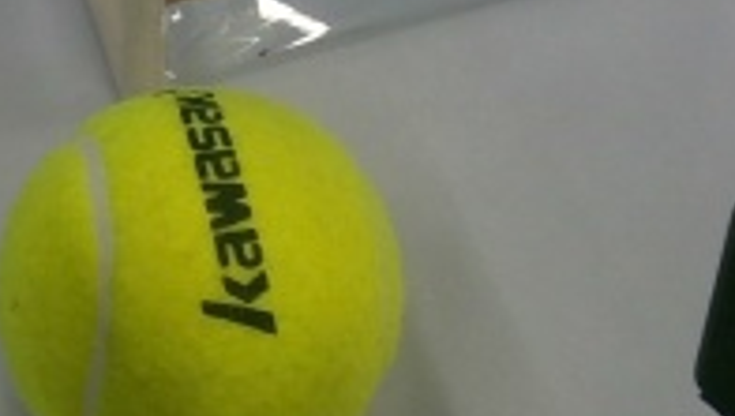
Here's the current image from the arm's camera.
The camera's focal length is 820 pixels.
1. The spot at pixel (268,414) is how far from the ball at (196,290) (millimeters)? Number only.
20
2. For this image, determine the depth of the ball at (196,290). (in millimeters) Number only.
102
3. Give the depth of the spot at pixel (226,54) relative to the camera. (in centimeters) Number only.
19.6
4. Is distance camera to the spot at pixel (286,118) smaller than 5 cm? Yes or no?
no
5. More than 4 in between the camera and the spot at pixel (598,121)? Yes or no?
yes
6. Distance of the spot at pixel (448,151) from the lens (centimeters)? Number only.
18.9
